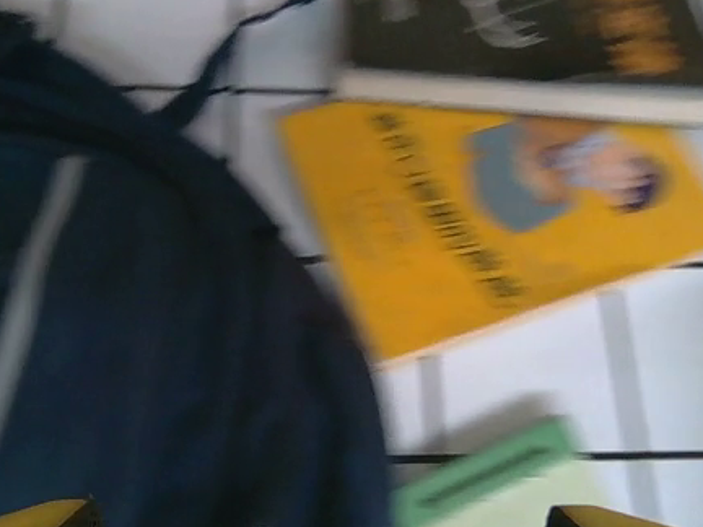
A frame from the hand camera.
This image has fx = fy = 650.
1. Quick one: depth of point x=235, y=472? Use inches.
I'd estimate 9.2 in.
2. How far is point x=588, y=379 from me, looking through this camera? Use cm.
32.6 cm or so.
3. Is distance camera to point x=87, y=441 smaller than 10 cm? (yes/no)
no
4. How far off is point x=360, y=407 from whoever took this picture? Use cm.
24.7 cm, roughly.
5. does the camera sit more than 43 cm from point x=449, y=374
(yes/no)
no
